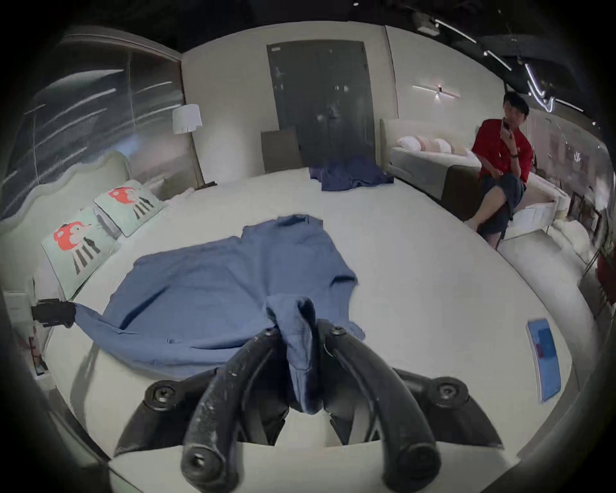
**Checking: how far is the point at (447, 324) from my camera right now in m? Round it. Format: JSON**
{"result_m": 0.2}

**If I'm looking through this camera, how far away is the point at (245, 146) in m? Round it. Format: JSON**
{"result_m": 2.3}

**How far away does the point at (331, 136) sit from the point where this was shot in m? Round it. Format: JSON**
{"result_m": 2.4}

